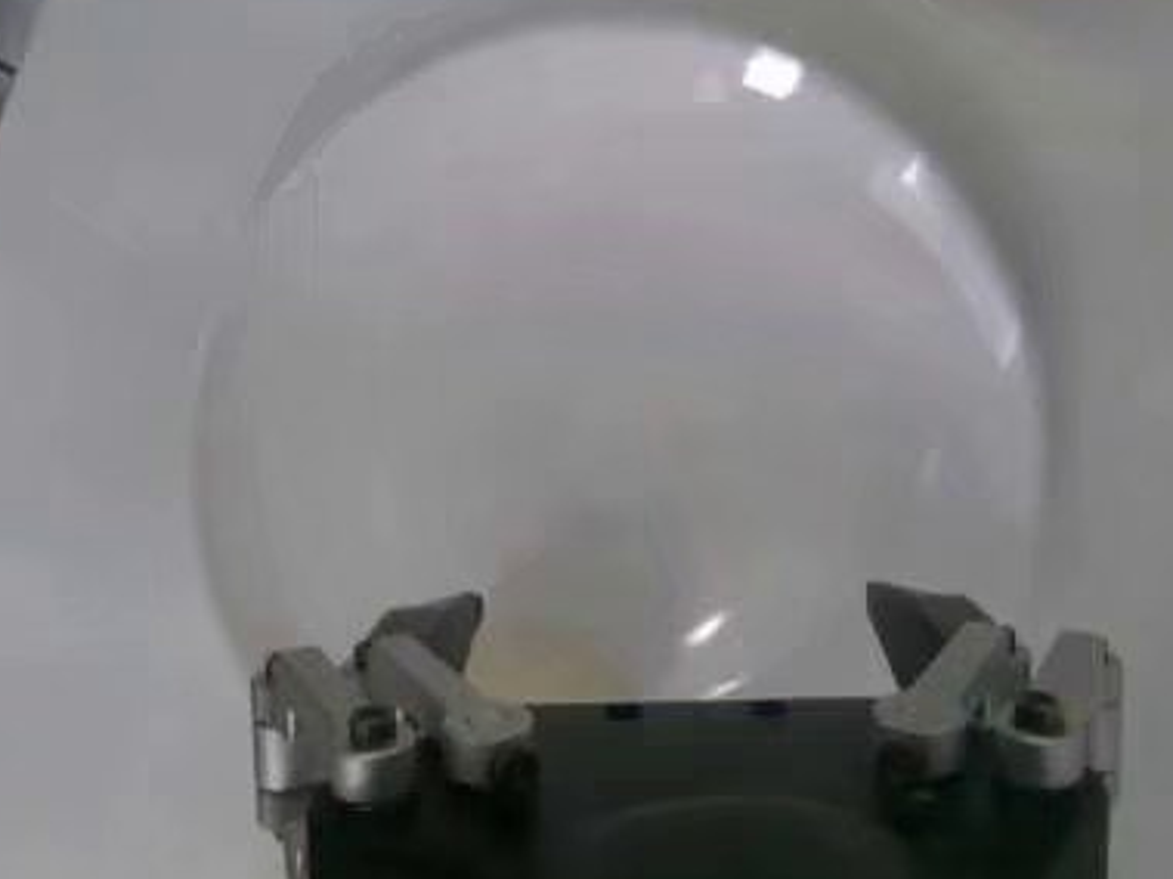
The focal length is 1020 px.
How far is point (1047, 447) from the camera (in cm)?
41.5
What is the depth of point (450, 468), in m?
0.39
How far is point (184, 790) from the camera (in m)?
0.39
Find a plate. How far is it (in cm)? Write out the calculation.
Position in the image: (617, 363)
Endpoints: (212, 362), (1032, 362)
Size in pixels = 1032 - 212 = 820 px
True size ≈ 30.3 cm
Distance = focal length · true size / size in pixels = 1020 · 30.3 / 820 = 37.7 cm
